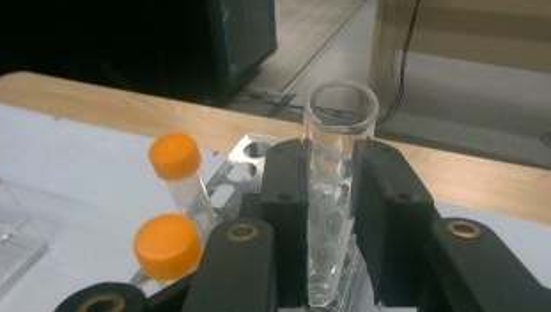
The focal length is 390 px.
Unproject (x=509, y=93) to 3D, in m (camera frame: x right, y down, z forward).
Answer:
(1.145, -0.309, 1.820)

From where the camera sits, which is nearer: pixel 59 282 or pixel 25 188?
pixel 59 282

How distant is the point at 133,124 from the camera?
46.8 centimetres

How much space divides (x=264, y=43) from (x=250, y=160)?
5.915 ft

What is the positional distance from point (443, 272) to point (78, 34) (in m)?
1.542

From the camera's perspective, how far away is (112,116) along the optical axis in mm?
486

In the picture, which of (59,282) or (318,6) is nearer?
(59,282)

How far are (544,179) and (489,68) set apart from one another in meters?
1.980

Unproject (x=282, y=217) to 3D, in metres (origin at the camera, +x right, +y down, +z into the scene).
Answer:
(0.001, 0.011, 0.070)

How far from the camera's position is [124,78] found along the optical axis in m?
1.509

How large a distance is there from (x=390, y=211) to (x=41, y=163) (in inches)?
15.56

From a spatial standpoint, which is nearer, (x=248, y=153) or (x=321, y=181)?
(x=321, y=181)

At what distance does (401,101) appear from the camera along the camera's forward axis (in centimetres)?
179.0

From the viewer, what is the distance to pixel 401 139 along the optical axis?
1553 millimetres

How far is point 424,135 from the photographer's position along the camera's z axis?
156.4cm

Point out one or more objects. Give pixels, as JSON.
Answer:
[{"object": "uncapped clear tube", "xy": [335, 142]}]

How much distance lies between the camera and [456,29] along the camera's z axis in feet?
4.172

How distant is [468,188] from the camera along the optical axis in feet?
1.155
